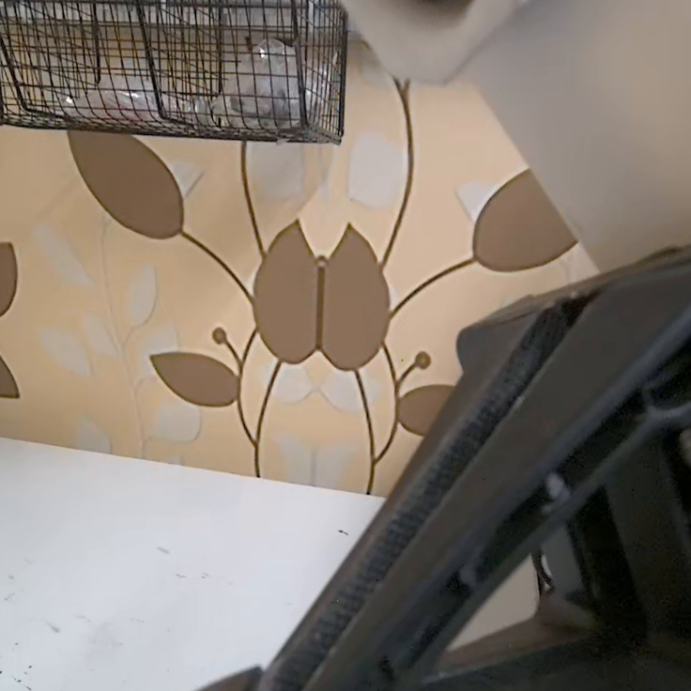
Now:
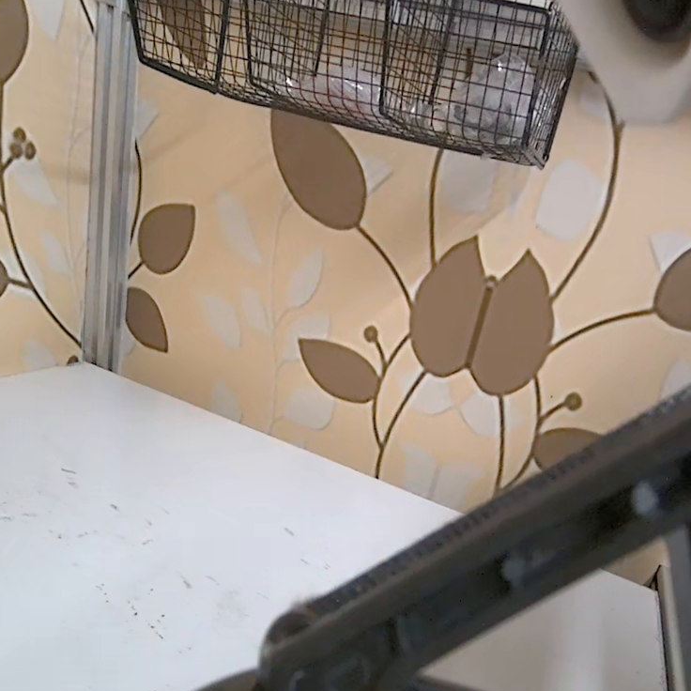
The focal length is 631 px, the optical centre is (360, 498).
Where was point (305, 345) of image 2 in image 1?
[158, 361]
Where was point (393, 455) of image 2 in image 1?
[269, 450]
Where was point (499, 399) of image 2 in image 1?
[355, 373]
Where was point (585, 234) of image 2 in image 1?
[397, 198]
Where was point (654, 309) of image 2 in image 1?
[475, 257]
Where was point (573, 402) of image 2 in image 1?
[422, 361]
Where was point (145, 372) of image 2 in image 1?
[1, 422]
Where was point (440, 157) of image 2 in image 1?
[245, 149]
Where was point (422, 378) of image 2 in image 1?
[278, 369]
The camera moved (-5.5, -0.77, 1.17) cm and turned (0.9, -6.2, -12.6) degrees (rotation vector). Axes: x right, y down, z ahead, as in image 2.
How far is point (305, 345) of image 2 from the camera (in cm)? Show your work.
Match in image 1: (158, 361)
Lens distortion: small, but non-square pixels can throw off triangulation
Estimated depth: about 74.9 cm
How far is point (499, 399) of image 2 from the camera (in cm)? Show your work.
Match in image 1: (355, 373)
Lens distortion: small, but non-square pixels can throw off triangulation
Estimated depth: about 68.0 cm
